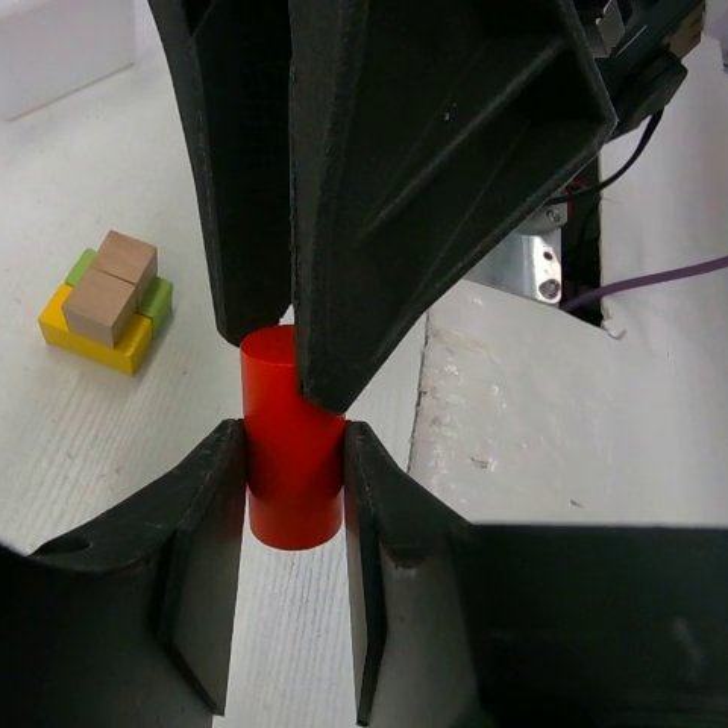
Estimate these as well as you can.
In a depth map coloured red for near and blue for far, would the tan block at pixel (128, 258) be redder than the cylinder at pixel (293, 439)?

no

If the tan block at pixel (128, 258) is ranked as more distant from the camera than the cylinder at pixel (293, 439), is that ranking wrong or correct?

correct

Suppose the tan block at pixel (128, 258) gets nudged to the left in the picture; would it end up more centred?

no

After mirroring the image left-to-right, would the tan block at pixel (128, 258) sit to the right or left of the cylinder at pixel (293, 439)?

right

